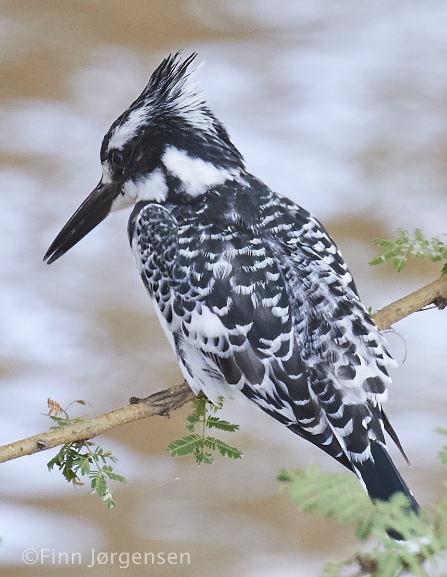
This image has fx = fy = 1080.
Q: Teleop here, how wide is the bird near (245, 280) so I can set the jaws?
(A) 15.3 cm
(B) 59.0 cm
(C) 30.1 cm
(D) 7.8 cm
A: (D) 7.8 cm
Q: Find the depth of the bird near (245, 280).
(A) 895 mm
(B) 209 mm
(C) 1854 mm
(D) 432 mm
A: (D) 432 mm
